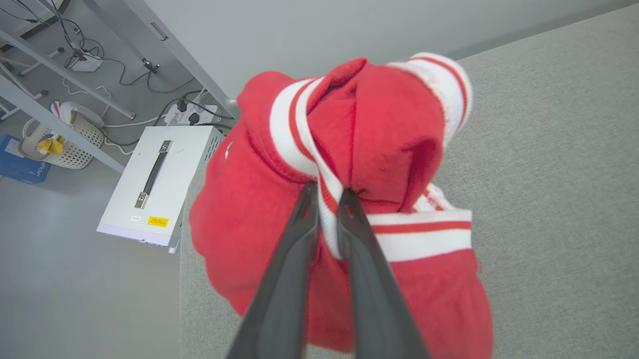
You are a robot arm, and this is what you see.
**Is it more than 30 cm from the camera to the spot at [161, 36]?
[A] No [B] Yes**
B

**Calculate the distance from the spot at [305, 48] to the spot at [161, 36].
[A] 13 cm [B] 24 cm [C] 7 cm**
B

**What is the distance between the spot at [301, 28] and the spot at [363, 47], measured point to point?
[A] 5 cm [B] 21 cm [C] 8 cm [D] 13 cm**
D

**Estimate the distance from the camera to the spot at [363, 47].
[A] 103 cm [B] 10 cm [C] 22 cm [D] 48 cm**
D

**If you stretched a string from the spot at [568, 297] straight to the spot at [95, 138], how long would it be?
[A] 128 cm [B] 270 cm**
A

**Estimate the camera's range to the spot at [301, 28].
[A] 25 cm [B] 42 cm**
B

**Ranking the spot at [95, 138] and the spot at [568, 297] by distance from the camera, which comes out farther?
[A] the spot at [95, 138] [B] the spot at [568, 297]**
A

